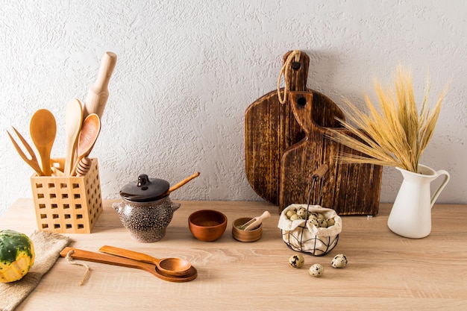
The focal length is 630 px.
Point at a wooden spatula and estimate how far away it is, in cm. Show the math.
Pixel: (71, 132)
Endpoints: (68, 175), (75, 99)
Size in pixels = sqrt((75 - 68)**2 + (175 - 99)**2) = 76 px
Actual size ~ 16.8 cm
Distance = focal length * actual size / size in pixels = 630 * 16.8 / 76 = 139.3 cm
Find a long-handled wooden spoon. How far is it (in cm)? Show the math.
Pixel: (127, 263)
Endpoints: (61, 251), (194, 278)
Size in pixels = sqrt((194 - 61)**2 + (278 - 251)**2) = 136 px
Actual size ~ 27.8 cm
Distance = focal length * actual size / size in pixels = 630 * 27.8 / 136 = 128.8 cm
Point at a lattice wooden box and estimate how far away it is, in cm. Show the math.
Pixel: (67, 200)
Endpoints: (35, 209), (100, 192)
Size in pixels = sqrt((100 - 35)**2 + (209 - 192)**2) = 67 px
Actual size ~ 14.8 cm
Distance = focal length * actual size / size in pixels = 630 * 14.8 / 67 = 139.2 cm
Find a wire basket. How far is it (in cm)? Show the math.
Pixel: (308, 228)
Endpoints: (306, 253), (320, 166)
Size in pixels = sqrt((320 - 306)**2 + (253 - 166)**2) = 88 px
Actual size ~ 18.2 cm
Distance = focal length * actual size / size in pixels = 630 * 18.2 / 88 = 130.3 cm
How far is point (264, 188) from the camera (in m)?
1.520
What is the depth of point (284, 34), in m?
1.442
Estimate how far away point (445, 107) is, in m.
1.503
